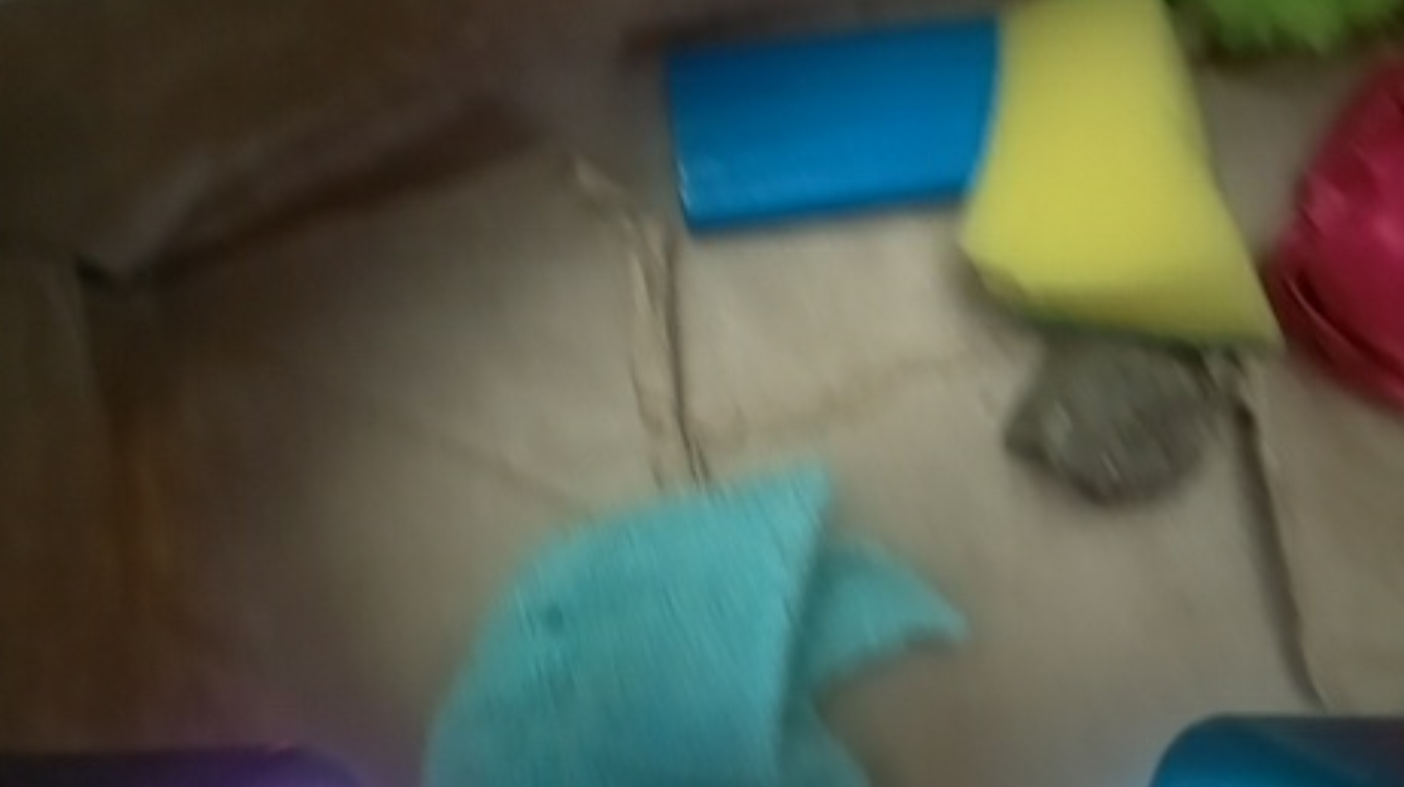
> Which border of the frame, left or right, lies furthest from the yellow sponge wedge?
left
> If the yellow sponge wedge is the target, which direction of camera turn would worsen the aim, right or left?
left
